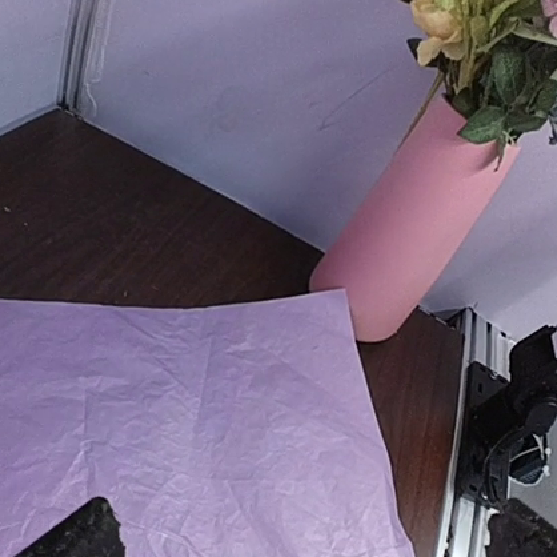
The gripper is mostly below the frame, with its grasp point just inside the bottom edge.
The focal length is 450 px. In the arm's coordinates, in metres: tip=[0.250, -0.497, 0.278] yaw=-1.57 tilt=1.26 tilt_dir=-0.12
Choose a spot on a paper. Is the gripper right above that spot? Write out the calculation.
Paper: pixel (223, 425)
Going straight down, the gripper lands: below the image
Error right in the image ≈ 0.019 m
Error up in the image ≈ 0.164 m
Image right, in the arm's axes = (cos(yaw), sin(yaw)) = (cos(-1.57), sin(-1.57)) = (0.001, -1.000)
Image up, in the arm's axes = (-sin(yaw), cos(yaw)) = (1.000, 0.001)
Move = error right × image right + error up × image up = 0.019 × (0.001, -1.000) + 0.164 × (1.000, 0.001) = (0.164, -0.019) m
Target = tip + move = (0.250, -0.497) + (0.164, -0.019) = (0.414, -0.516) m
Length of the move = √(0.164² + (-0.019)²) = 0.165 m
Lined up (within 0.02 m)? 0.165 ≥ 0.02, so no
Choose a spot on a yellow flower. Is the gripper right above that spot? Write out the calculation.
Yellow flower: pixel (441, 25)
Going straight down, the gripper lands: below the image
Error right in the image ≈ 0.071 m
Error up in the image ≈ 0.302 m
Image right, in the arm's axes = (cos(yaw), sin(yaw)) = (cos(-1.57), sin(-1.57)) = (0.001, -1.000)
Image up, in the arm's axes = (-sin(yaw), cos(yaw)) = (1.000, 0.001)
Move = error right × image right + error up × image up = 0.071 × (0.001, -1.000) + 0.302 × (1.000, 0.001) = (0.302, -0.071) m
Target = tip + move = (0.250, -0.497) + (0.302, -0.071) = (0.552, -0.568) m
Length of the move = √(0.302² + (-0.071)²) = 0.310 m
Lined up (within 0.02 m)? 0.310 ≥ 0.02, so no
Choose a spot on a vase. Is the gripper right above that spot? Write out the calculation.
Vase: pixel (441, 179)
Going straight down, the gripper lands: below the image
Error right in the image ≈ 0.135 m
Error up in the image ≈ 0.303 m
Image right, in the arm's axes = (cos(yaw), sin(yaw)) = (cos(-1.57), sin(-1.57)) = (0.001, -1.000)
Image up, in the arm's axes = (-sin(yaw), cos(yaw)) = (1.000, 0.001)
Move = error right × image right + error up × image up = 0.135 × (0.001, -1.000) + 0.303 × (1.000, 0.001) = (0.303, -0.135) m
Target = tip + move = (0.250, -0.497) + (0.303, -0.135) = (0.553, -0.632) m
Length of the move = √(0.303² + (-0.135)²) = 0.332 m
Lined up (within 0.02 m)? 0.332 ≥ 0.02, so no
